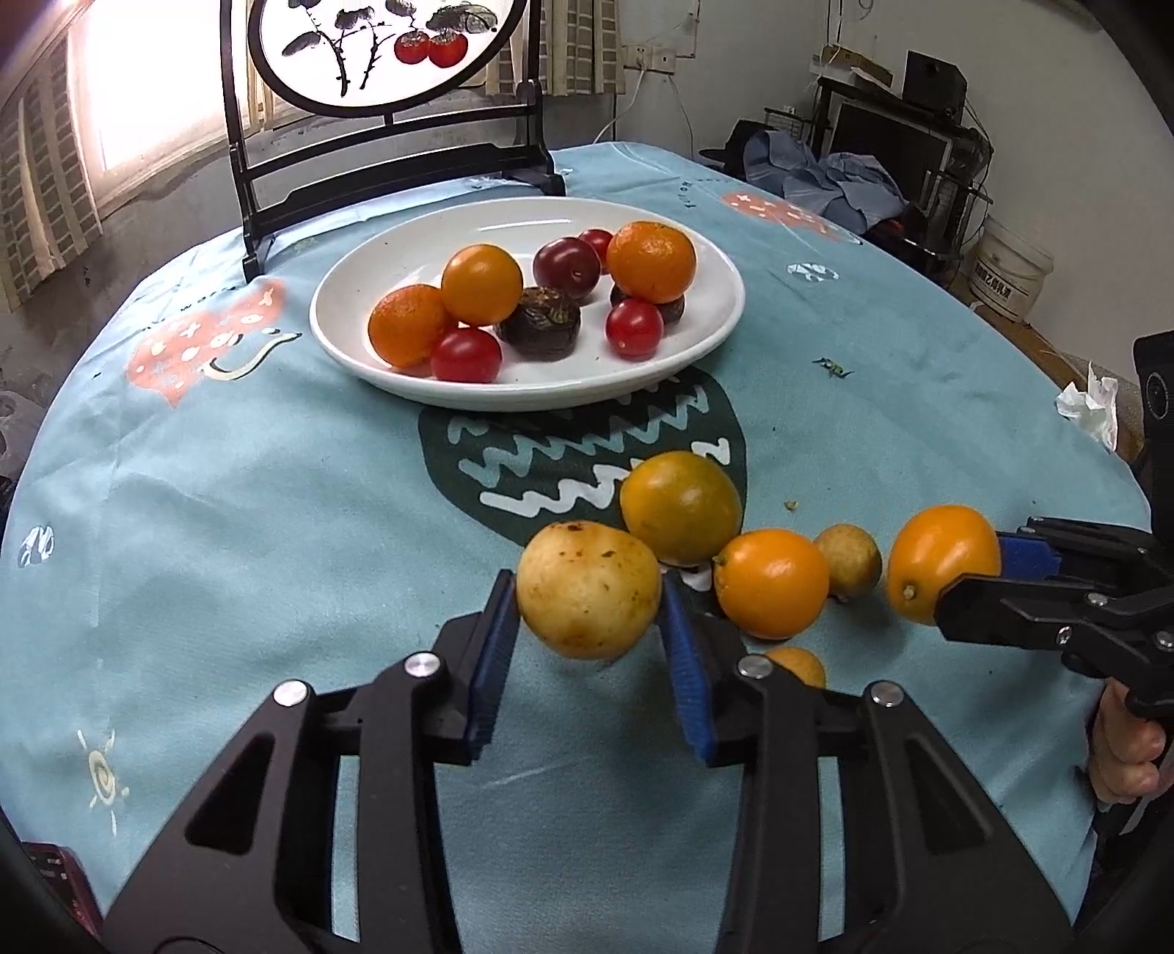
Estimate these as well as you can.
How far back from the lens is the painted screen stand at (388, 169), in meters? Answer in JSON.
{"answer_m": 0.387}

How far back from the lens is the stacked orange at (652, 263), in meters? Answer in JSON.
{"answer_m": 0.199}

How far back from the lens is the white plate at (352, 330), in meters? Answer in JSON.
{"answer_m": 0.226}

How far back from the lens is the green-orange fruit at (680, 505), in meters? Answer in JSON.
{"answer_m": 0.137}

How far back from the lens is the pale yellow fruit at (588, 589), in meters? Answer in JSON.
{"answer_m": 0.104}

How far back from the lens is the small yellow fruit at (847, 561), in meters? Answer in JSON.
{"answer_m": 0.134}

